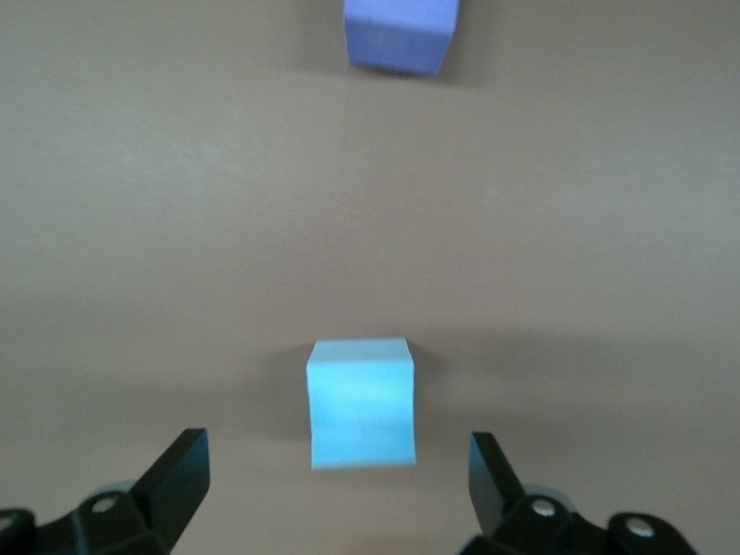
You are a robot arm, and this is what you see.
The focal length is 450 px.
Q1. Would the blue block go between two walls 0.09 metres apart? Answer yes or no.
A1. yes

